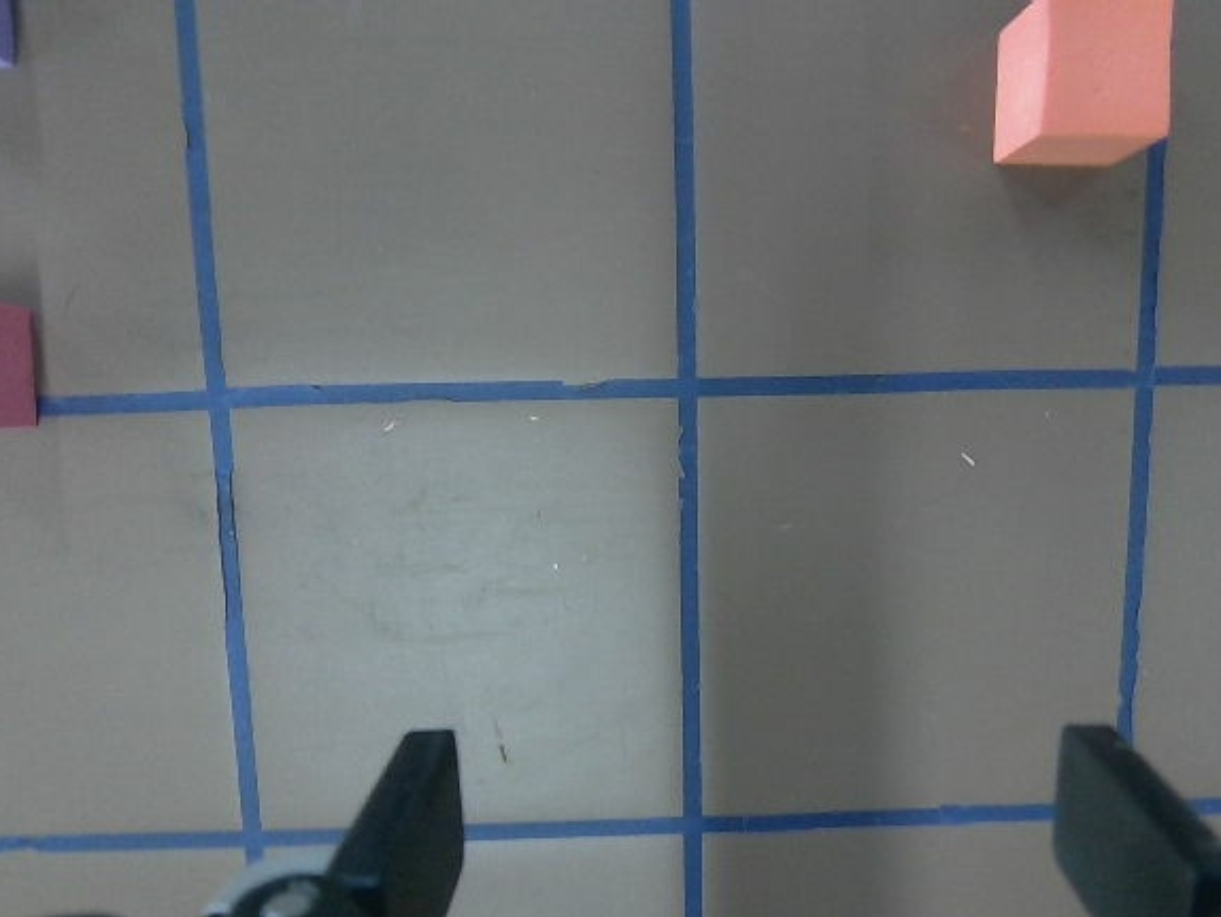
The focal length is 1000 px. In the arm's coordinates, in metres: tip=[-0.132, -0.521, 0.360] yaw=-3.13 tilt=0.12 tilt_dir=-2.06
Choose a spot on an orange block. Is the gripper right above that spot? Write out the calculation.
Orange block: at (1081, 62)
Going straight down, the gripper lands at: (684, 510)
Error right in the image ≈ 0.178 m
Error up in the image ≈ 0.204 m
Image right, in the arm's axes = (cos(yaw), sin(yaw)) = (cos(-3.13), sin(-3.13)) = (-1.000, -0.012)
Image up, in the arm's axes = (-sin(yaw), cos(yaw)) = (0.012, -1.000)
Move = error right × image right + error up × image up = 0.178 × (-1.000, -0.012) + 0.204 × (0.012, -1.000) = (-0.176, -0.206) m
New position = tip + move = (-0.132, -0.521) + (-0.176, -0.206) = (-0.308, -0.727) m
Length of the move = √((-0.176)² + (-0.206)²) = 0.271 m
Lined up (within 0.02 m)? 0.271 ≥ 0.02, so no
